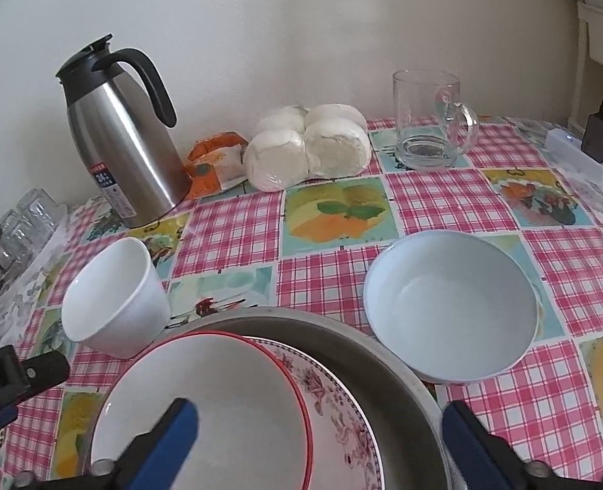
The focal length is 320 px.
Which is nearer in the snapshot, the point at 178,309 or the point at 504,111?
the point at 178,309

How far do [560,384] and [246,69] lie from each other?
579 mm

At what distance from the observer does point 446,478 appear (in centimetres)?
10.0

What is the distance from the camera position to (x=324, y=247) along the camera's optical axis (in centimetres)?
30.4

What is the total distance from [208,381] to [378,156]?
35.9cm

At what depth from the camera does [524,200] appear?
0.983 feet

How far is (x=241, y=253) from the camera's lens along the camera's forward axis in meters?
0.326

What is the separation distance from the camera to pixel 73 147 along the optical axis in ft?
1.719

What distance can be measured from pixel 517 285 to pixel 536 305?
0.023 meters

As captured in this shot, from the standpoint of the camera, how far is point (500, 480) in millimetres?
49

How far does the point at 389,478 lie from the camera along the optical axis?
12.6 cm

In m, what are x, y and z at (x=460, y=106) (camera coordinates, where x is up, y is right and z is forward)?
(0.158, 0.165, 0.293)

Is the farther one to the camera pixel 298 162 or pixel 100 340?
pixel 298 162

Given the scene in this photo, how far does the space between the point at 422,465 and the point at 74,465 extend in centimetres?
29.9

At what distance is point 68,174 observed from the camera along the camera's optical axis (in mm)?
559

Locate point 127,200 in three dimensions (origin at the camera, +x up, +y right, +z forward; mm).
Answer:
(73, -239, 397)

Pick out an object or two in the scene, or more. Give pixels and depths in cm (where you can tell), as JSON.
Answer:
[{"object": "pale round bowl", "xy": [451, 304], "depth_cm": 20.3}, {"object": "checked tabletop", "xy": [565, 276], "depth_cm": 22.1}, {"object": "glass mug", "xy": [430, 120]}, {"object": "metal basin", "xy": [409, 411], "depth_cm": 13.2}, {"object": "flowered plate", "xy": [353, 469], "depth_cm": 12.7}, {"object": "red-rimmed bowl", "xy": [206, 443], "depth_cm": 16.1}]

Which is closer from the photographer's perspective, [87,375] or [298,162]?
[87,375]
